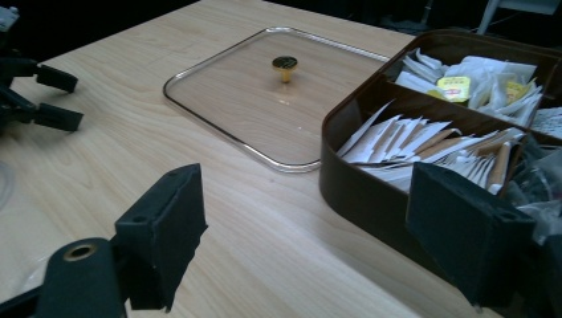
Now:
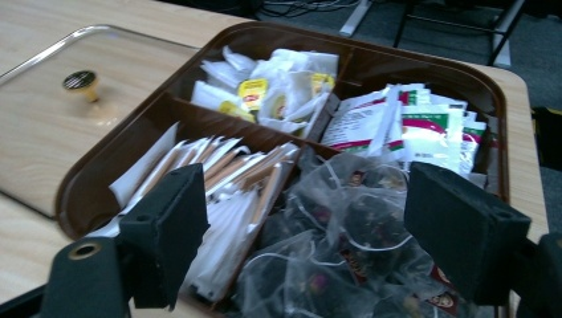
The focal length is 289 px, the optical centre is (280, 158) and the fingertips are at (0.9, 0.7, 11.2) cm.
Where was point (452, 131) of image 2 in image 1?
out of view
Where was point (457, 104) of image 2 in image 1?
out of view
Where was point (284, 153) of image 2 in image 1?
[510, 135]
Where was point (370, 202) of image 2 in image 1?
out of view
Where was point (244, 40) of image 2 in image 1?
[438, 45]
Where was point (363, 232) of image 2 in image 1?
out of view
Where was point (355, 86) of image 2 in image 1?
[549, 99]
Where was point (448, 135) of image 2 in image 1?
out of view
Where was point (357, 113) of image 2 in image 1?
out of view
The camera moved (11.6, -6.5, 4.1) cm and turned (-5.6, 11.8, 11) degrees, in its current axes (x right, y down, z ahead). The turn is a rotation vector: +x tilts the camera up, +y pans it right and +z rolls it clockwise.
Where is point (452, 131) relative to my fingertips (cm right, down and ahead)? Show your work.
Same point in image 1: out of view, so can't triangulate
Depth by eye ≈ 21.8 cm
Right of the camera = (x - centre x) * depth / focal length = (452 - 280) * 21.8 / 289 = 13.0 cm
Down from the camera = (y - centre y) * depth / focal length = (131 - 158) * 21.8 / 289 = -2.0 cm
Offset = (right, down, depth) - fingertips = (13.0, -2.0, 21.8) - (0.9, 0.7, 11.2) = (12.1, -2.7, 10.6) cm
Between the fingers? no
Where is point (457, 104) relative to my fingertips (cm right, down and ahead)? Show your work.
Same point in image 1: out of view, so can't triangulate
Depth by eye ≈ 24.5 cm
Right of the camera ≈ 15.2 cm
Down from the camera ≈ -4.7 cm
Offset = (right, down, depth) - fingertips = (15.2, -4.7, 24.5) - (0.9, 0.7, 11.2) = (14.3, -5.4, 13.3) cm
Between the fingers? no
